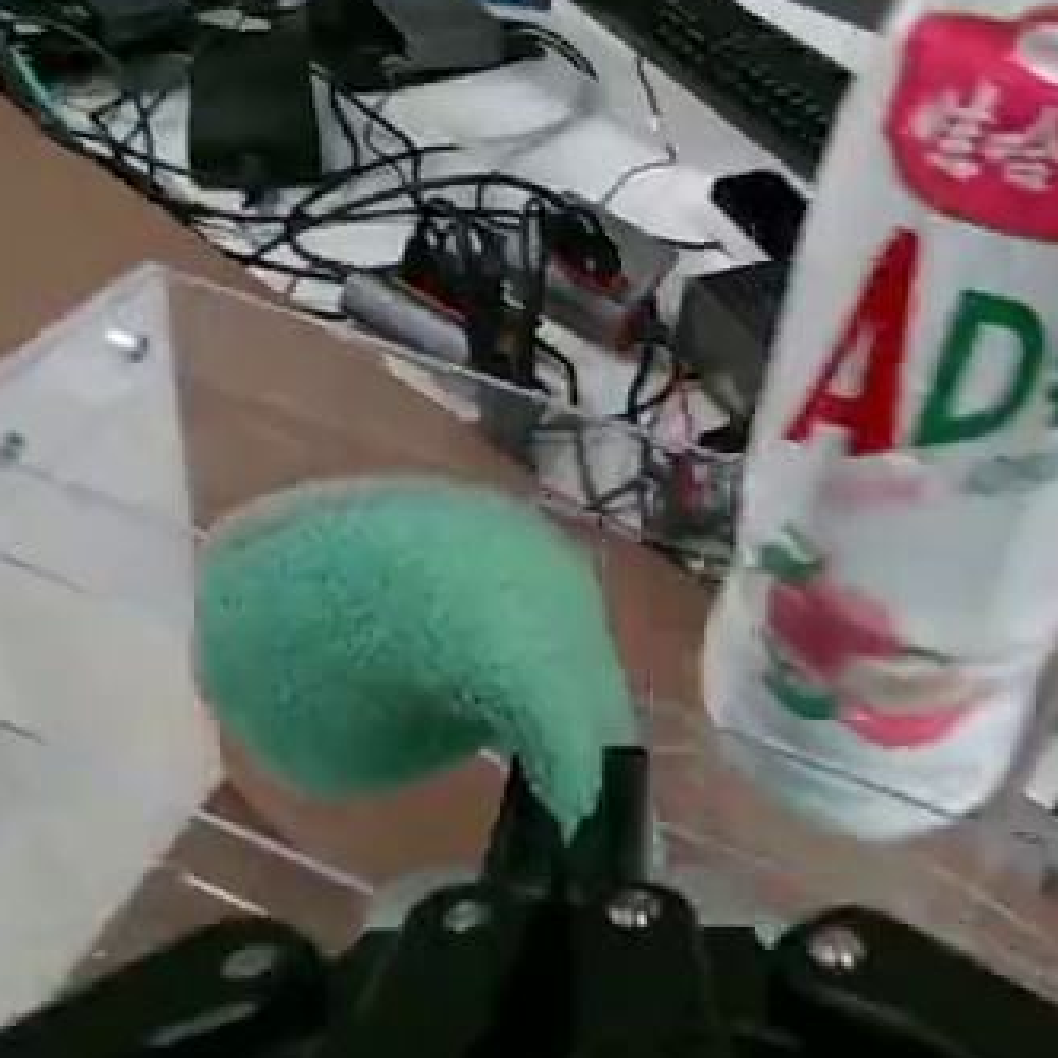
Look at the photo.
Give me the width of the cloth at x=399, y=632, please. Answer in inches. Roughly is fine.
2 in

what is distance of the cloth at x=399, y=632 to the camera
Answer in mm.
146 mm

